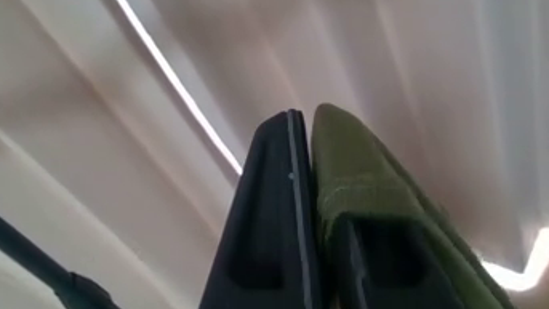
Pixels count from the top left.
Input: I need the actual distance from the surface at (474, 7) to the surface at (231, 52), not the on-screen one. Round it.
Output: roughly 30 cm
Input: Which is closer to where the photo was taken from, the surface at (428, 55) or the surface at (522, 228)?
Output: The closer one is the surface at (428, 55).
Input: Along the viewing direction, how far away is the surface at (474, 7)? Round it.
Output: It's roughly 63 cm from the lens.
